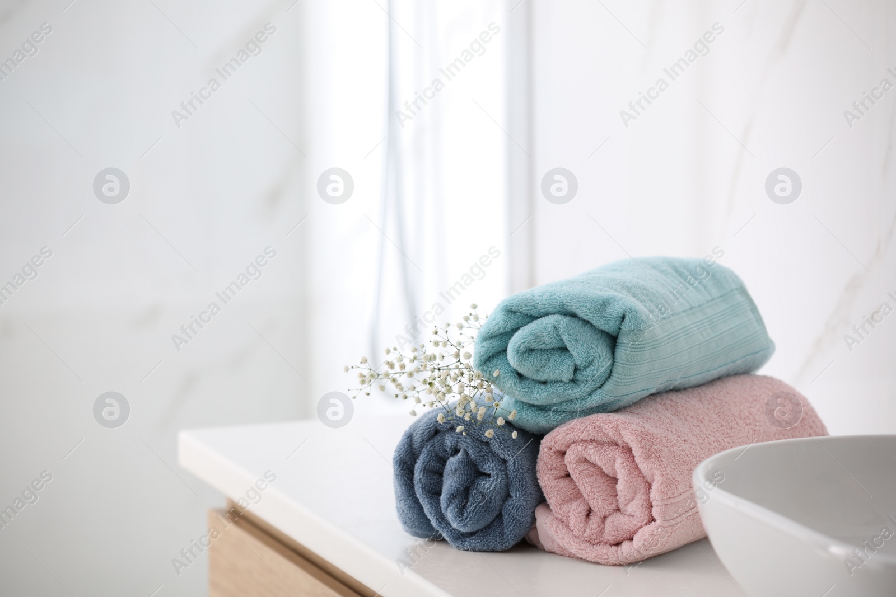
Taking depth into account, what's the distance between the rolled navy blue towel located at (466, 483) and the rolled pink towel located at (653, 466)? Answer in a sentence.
The direct distance between the rolled navy blue towel located at (466, 483) and the rolled pink towel located at (653, 466) works out to 0.159 m.
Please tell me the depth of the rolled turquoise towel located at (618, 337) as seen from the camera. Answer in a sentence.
The z-distance from the camera to the rolled turquoise towel located at (618, 337) is 0.879 m.
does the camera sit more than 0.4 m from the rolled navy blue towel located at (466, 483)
Yep.
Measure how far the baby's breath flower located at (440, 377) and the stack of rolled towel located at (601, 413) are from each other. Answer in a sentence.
From the baby's breath flower located at (440, 377) to the stack of rolled towel located at (601, 413) it is 0.152 m.
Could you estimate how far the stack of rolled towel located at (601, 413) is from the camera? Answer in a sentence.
The camera depth at the stack of rolled towel located at (601, 413) is 0.886 m.
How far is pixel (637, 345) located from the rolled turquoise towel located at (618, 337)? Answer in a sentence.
Pixel (637, 345) and the rolled turquoise towel located at (618, 337) are 0.017 m apart.
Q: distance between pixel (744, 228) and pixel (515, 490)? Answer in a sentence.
Pixel (515, 490) lies at a distance from pixel (744, 228) of about 0.509 m.
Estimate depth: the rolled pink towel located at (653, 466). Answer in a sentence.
The distance from the camera to the rolled pink towel located at (653, 466) is 0.842 m.
